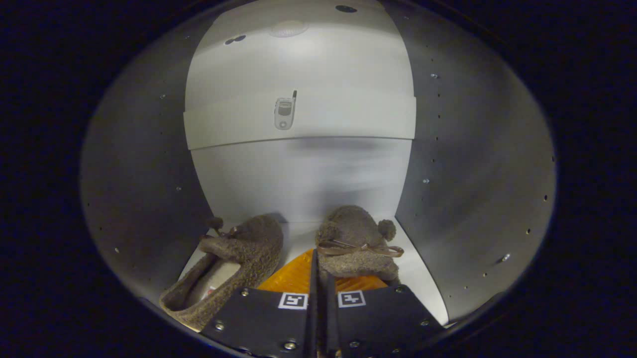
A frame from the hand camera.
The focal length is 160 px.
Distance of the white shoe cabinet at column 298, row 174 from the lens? approximately 226 mm
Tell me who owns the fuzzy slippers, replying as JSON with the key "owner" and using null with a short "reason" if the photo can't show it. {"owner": null, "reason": "The photo does not show who owns them."}
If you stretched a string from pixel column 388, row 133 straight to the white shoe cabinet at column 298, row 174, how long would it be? approximately 140 mm
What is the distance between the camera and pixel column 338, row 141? approximately 203 mm
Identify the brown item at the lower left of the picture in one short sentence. It is a fuzzy brown slipper.
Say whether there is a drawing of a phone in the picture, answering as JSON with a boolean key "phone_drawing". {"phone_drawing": true}
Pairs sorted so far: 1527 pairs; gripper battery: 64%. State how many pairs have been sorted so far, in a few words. 1527 pairs
